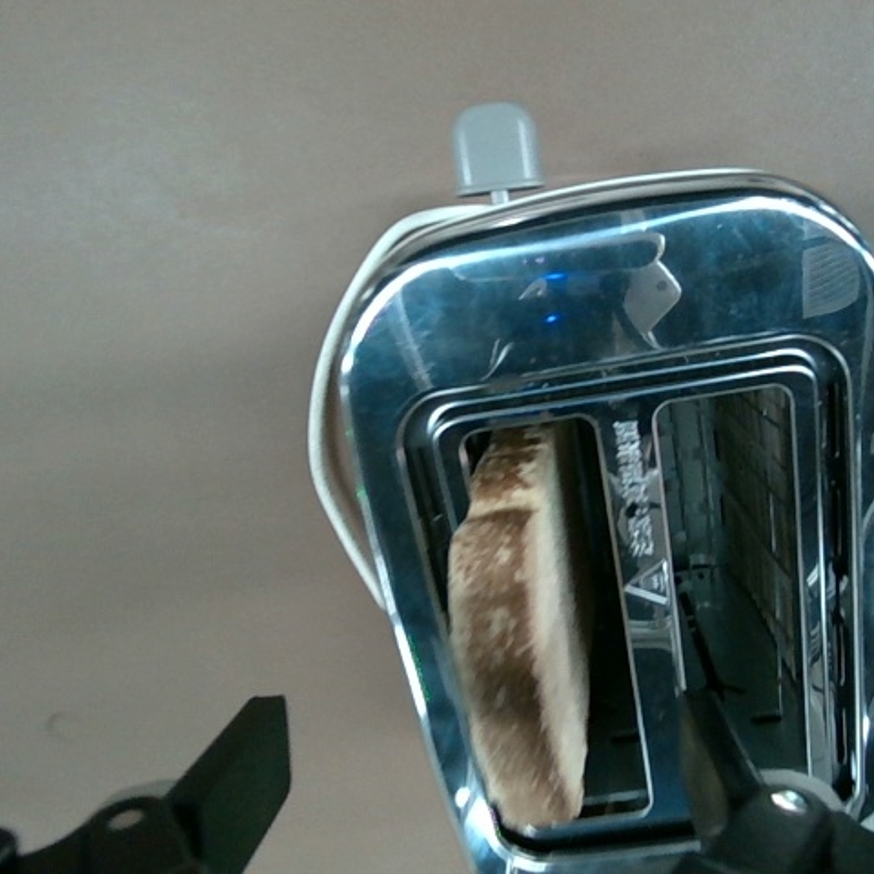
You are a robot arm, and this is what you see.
Input: Give me the in-plane correction for aiming the gripper at the toaster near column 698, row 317.
Output: 5.2 centimeters to the right, 9.3 centimeters up
Input: Give me the in-plane correction for aiming the gripper at the bread slice.
Output: 0.7 centimeters to the right, 2.6 centimeters up
Input: Tell me the distance from the viewpoint to the bread slice.
Output: 16.1 centimeters
Input: Suppose you drive the end effector forward by 1 centimeter. Would you still come up short of the toaster?
Output: yes
